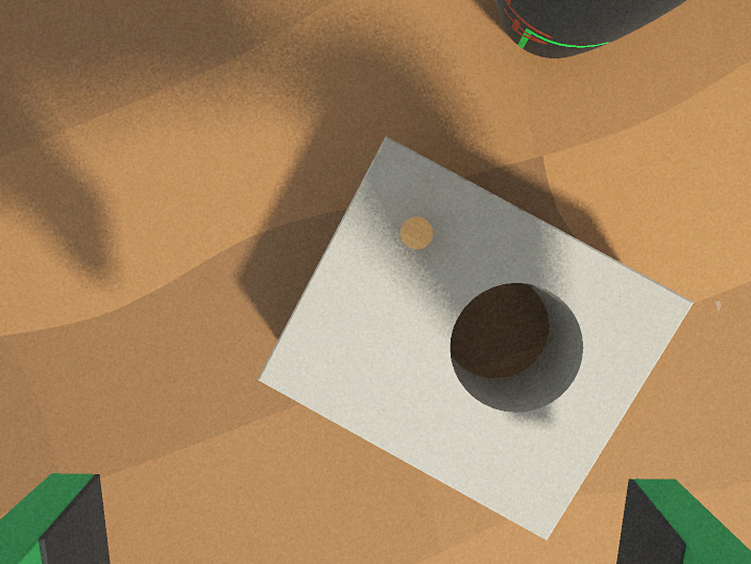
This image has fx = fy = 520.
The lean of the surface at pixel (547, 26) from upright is 8 deg.
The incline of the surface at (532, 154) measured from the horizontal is 0 deg.
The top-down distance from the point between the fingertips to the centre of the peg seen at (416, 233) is 5.5 cm.
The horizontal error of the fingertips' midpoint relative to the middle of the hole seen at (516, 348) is 4.3 cm.
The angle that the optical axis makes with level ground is 84 deg.
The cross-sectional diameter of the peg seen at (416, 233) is 0.7 cm.
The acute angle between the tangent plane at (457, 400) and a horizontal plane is 0 deg.
